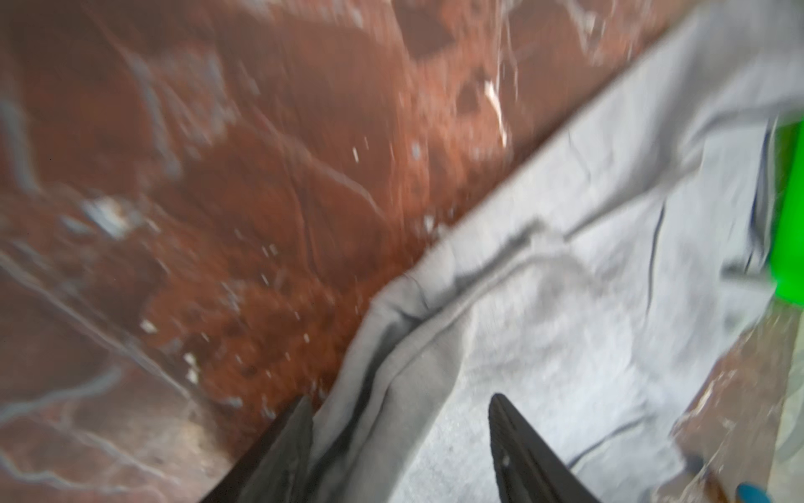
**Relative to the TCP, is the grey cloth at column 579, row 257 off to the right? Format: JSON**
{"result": true}

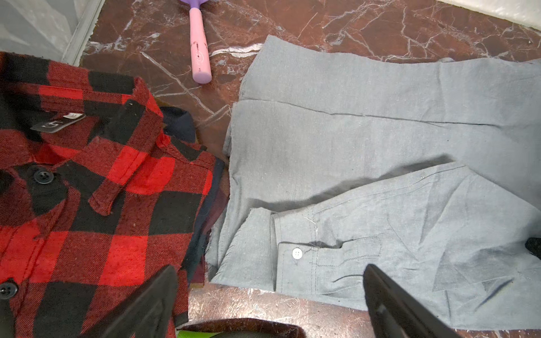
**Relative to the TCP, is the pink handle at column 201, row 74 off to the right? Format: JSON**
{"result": false}

